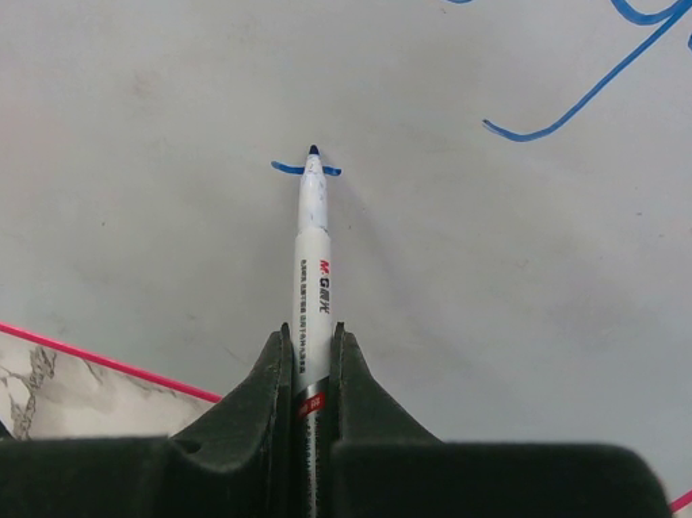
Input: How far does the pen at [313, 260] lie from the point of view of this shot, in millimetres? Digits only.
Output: 141
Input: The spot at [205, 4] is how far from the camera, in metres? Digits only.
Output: 0.150
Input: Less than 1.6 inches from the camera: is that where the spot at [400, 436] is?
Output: No.
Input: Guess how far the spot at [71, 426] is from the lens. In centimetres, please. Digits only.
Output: 27.9
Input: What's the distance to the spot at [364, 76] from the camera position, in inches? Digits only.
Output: 6.1
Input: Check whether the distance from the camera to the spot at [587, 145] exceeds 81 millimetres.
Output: Yes.
